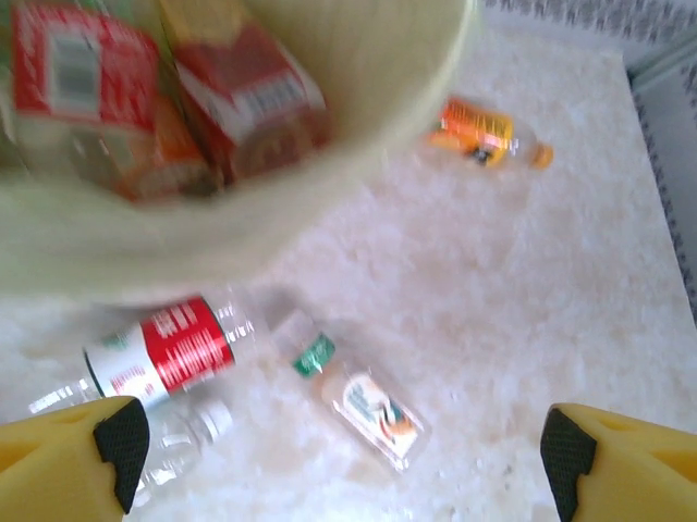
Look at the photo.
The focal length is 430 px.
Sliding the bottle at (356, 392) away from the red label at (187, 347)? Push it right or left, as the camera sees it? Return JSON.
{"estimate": "right"}
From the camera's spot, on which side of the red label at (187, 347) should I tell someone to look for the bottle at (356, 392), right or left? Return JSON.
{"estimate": "right"}
